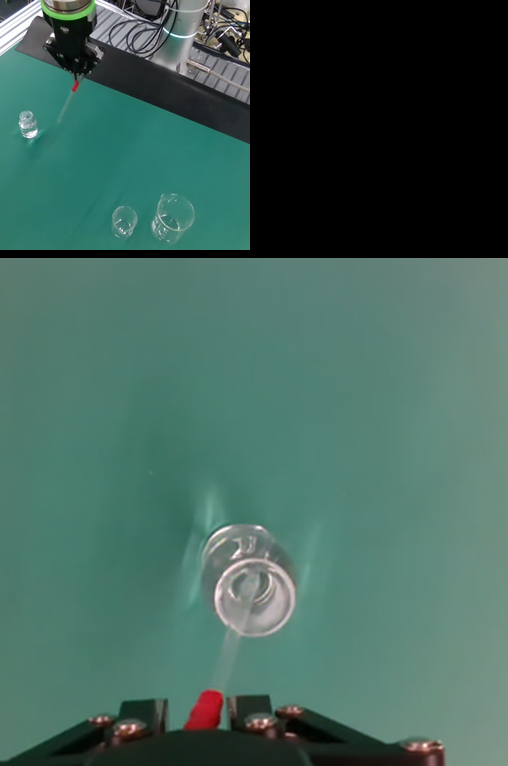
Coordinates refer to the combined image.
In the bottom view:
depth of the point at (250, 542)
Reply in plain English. The point at (250, 542) is at a depth of 0.376 meters.
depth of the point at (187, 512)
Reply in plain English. The point at (187, 512) is at a depth of 0.408 meters.
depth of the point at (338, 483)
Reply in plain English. The point at (338, 483) is at a depth of 0.412 meters.
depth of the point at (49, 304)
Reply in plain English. The point at (49, 304) is at a depth of 0.386 meters.
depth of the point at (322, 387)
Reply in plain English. The point at (322, 387) is at a depth of 0.404 meters.
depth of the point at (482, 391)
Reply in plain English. The point at (482, 391) is at a depth of 0.411 meters.
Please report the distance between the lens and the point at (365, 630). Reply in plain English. In this image, the depth of the point at (365, 630) is roughly 0.426 meters.
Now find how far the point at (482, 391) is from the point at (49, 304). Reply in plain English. The straight-line distance between the point at (49, 304) and the point at (482, 391) is 0.233 meters.
